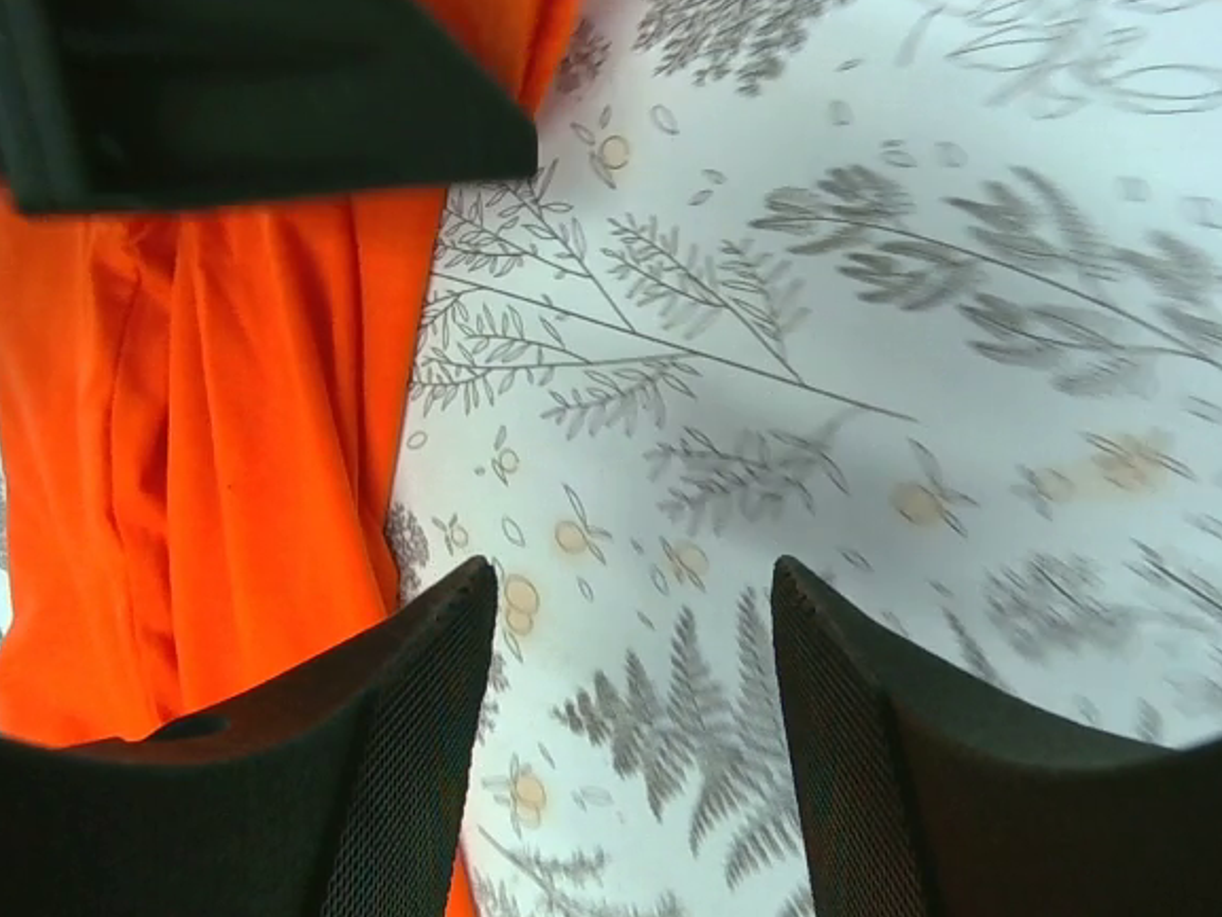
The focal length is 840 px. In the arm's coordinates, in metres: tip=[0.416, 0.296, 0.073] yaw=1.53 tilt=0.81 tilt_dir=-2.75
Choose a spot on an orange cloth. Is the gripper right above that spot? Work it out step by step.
Orange cloth: pixel (202, 373)
Spot straight below the gripper: (730, 514)
Offset right in the picture: about -0.157 m
Offset up in the picture: about 0.032 m
Picture right, in the arm's axes = (cos(yaw), sin(yaw)) = (cos(1.53), sin(1.53)) = (0.041, 0.999)
Picture up, in the arm's axes = (-sin(yaw), cos(yaw)) = (-0.999, 0.041)
Move = offset right * picture right + offset up * picture up = -0.157 * (0.041, 0.999) + 0.032 * (-0.999, 0.041) = (-0.038, -0.156) m
New position = tip + move = (0.416, 0.296) + (-0.038, -0.156) = (0.378, 0.140) m
Distance to move = sqrt((-0.038)^2 + (-0.156)^2) = 0.161 m
Lined up (within 0.02 m)? 0.161 >= 0.02, so no
